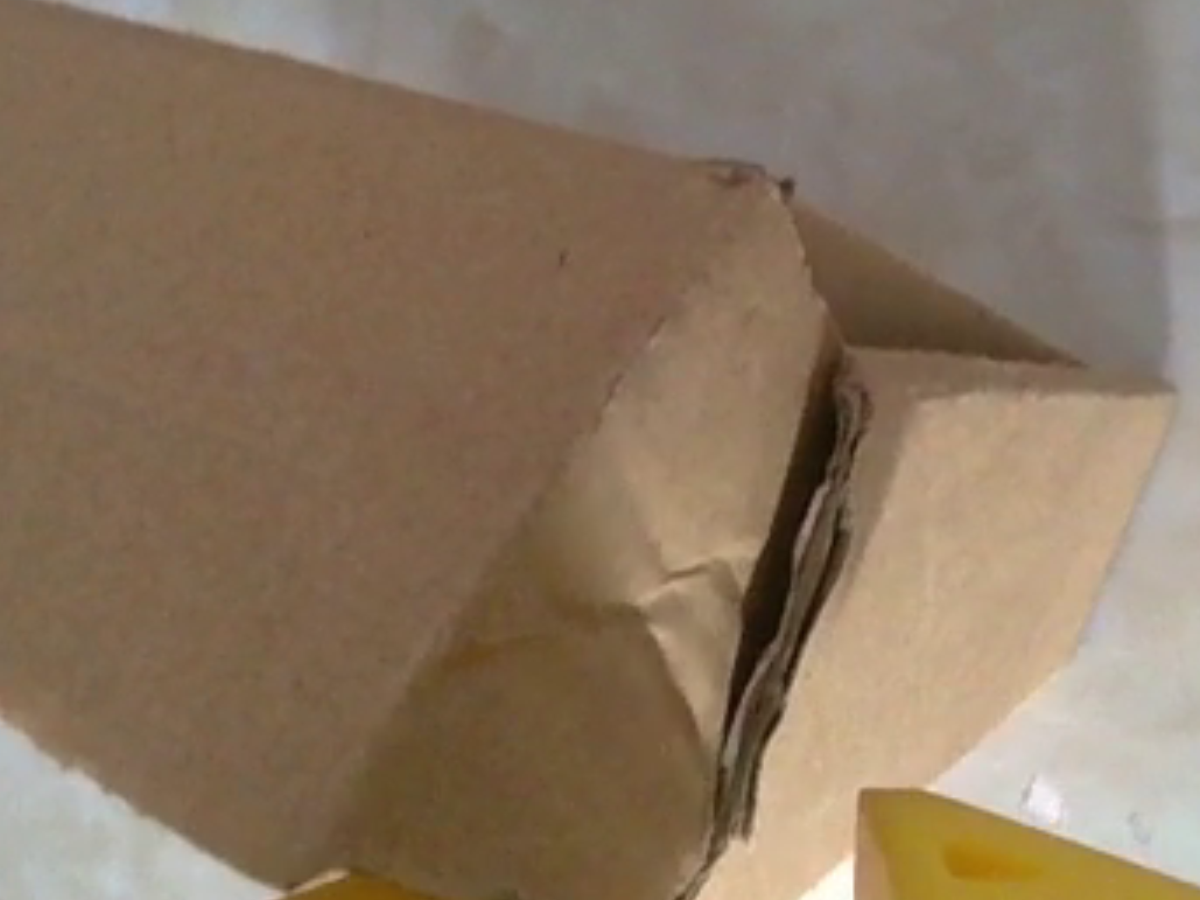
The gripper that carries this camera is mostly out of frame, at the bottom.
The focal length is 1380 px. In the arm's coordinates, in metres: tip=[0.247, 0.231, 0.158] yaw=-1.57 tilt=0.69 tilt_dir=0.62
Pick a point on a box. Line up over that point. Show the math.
Box: pixel (474, 506)
Spot straight below the gripper: (1131, 624)
Gap right in the picture ≈ -0.005 m
Gap up in the picture ≈ 0.024 m
Picture right, in the arm's axes = (cos(yaw), sin(yaw)) = (cos(-1.57), sin(-1.57)) = (0.001, -1.000)
Picture up, in the arm's axes = (-sin(yaw), cos(yaw)) = (1.000, 0.001)
Move = gap right × picture right + gap up × picture up = -0.005 × (0.001, -1.000) + 0.024 × (1.000, 0.001) = (0.024, 0.005) m
Target = tip + move = (0.247, 0.231) + (0.024, 0.005) = (0.271, 0.236) m
Length of the move = √(0.024² + 0.005²) = 0.025 m
Lined up to begin with (within 0.02 m)? 0.025 ≥ 0.02, so no
